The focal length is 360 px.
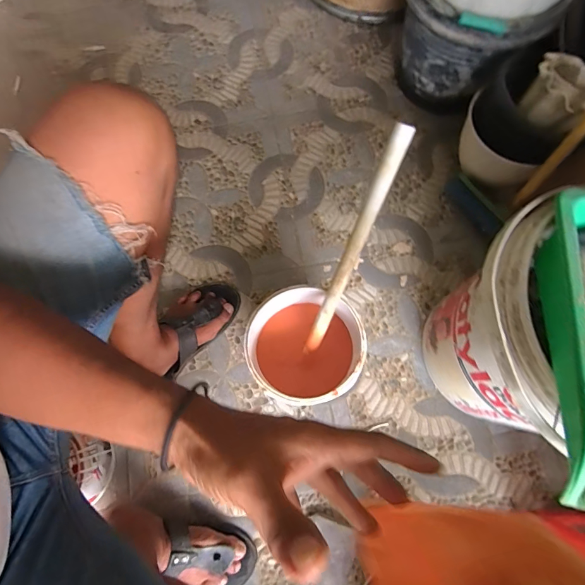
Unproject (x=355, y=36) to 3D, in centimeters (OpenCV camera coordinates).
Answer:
(16.4, -66.8, 93.2)

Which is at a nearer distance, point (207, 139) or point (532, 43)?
point (532, 43)

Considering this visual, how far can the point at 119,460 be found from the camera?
67.5 cm

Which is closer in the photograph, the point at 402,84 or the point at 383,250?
the point at 383,250

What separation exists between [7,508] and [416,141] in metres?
0.943

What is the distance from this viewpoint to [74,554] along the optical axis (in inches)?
14.14

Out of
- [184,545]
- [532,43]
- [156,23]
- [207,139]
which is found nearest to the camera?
[184,545]

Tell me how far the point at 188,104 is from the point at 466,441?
3.213 feet

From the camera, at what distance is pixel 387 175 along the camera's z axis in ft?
1.411

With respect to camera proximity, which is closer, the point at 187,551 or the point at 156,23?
the point at 187,551

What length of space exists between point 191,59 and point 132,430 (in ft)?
3.238

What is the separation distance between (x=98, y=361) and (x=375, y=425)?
556 millimetres

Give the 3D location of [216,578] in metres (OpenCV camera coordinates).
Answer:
(-0.127, 0.478, 0.598)

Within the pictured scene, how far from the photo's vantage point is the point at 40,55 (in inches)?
37.36

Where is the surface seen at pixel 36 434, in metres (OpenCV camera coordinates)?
(-0.289, 0.161, 0.403)

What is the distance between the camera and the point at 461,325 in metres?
0.531

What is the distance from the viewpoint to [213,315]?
69.2 centimetres

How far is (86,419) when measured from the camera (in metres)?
0.262

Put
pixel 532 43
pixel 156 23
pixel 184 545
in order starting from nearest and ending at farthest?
1. pixel 184 545
2. pixel 532 43
3. pixel 156 23

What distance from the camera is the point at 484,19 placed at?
0.616m

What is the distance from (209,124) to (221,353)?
22.02 inches

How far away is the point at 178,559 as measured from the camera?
56.5 centimetres

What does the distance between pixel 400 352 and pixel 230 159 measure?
1.902ft
